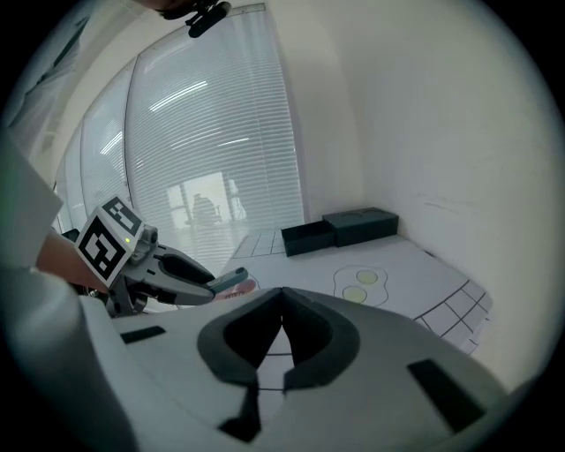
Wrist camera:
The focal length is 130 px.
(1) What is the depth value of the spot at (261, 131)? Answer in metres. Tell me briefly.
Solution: The camera depth at the spot at (261, 131) is 0.523 meters.
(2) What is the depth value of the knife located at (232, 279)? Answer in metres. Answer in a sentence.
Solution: The camera depth at the knife located at (232, 279) is 0.190 meters.
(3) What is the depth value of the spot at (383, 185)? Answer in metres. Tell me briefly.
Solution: The camera depth at the spot at (383, 185) is 0.425 meters.
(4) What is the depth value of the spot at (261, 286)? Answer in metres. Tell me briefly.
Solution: The camera depth at the spot at (261, 286) is 0.293 meters.
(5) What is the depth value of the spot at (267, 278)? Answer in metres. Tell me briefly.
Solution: The camera depth at the spot at (267, 278) is 0.319 meters.
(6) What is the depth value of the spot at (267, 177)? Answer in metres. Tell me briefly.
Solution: The camera depth at the spot at (267, 177) is 0.587 meters.
